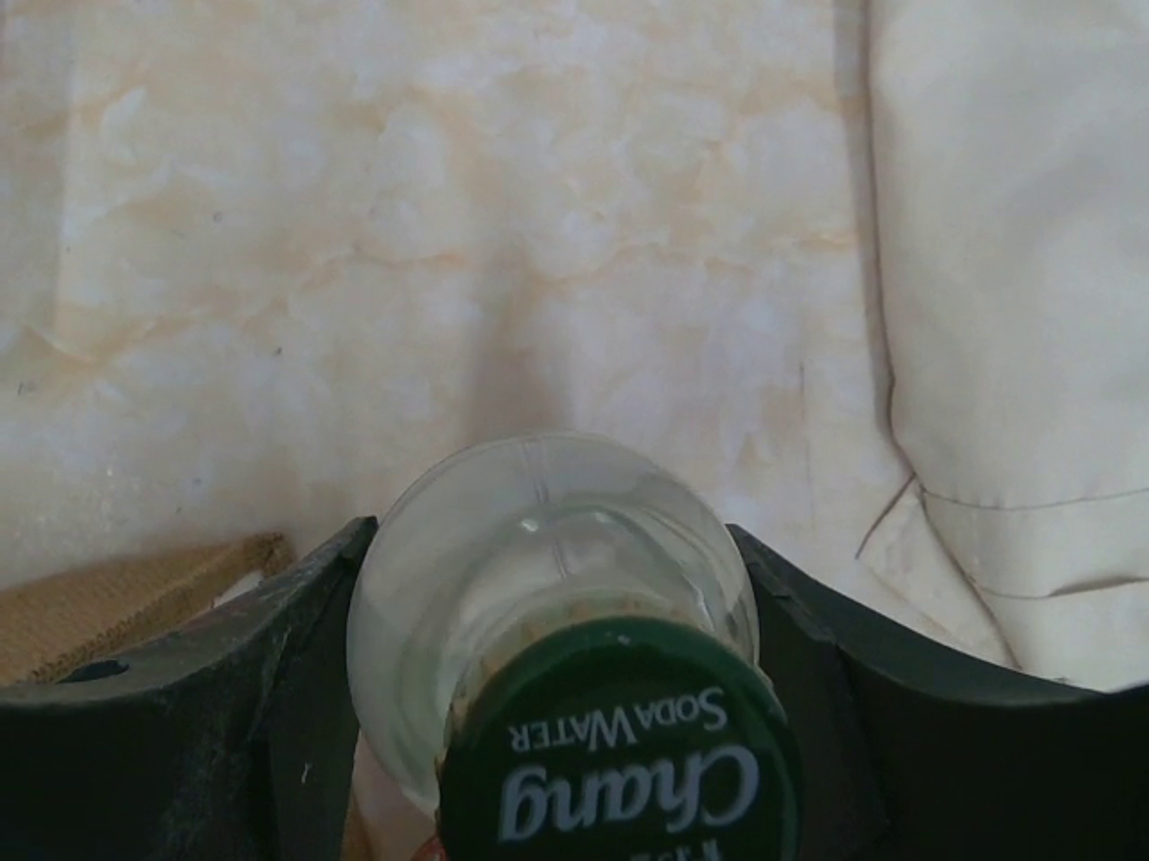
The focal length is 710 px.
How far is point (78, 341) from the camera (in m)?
0.24
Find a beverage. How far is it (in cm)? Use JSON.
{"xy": [629, 626], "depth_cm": 7.4}
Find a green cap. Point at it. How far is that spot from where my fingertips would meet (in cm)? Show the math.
Where the fingertips would meet: at (556, 532), depth: about 14.9 cm
Green cap: at (623, 739), depth: about 7.0 cm
Ahead = object depth - fingertip depth = 7.0 - 14.9 = -7.9 cm
Right of the fingertips: about 0.9 cm
Down from the fingertips: about 1.0 cm
Straight-line distance = sqrt(ahead^2 + right^2 + down^2) = sqrt((-7.9)^2 + 0.9^2 + 1.0^2) = 8.0 cm
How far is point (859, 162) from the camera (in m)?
0.26
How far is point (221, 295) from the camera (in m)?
0.25
